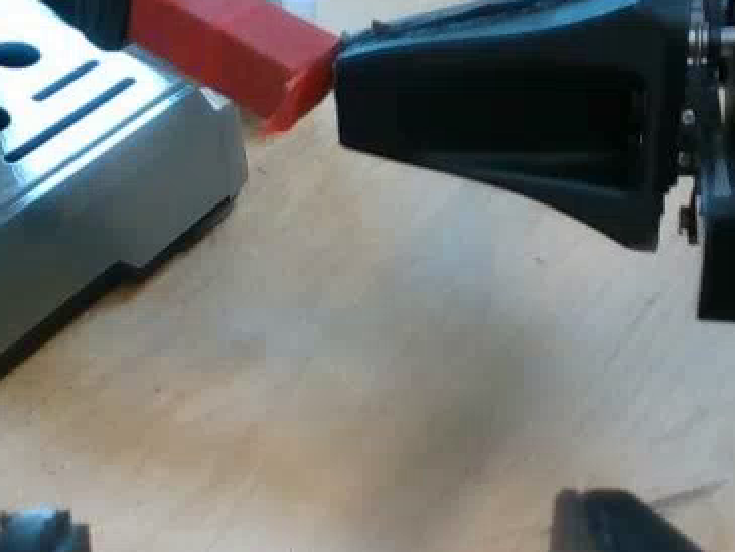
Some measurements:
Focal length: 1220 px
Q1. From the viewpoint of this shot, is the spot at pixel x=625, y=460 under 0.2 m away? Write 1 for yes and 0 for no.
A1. 0

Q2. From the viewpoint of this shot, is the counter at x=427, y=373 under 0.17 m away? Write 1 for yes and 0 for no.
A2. 0

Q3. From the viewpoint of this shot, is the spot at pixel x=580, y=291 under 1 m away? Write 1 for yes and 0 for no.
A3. 1

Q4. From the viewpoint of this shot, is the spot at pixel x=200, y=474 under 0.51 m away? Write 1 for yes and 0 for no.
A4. 1

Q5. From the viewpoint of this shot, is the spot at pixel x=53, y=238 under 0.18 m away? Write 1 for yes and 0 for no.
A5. 0

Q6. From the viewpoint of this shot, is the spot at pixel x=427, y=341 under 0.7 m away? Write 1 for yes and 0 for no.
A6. 1

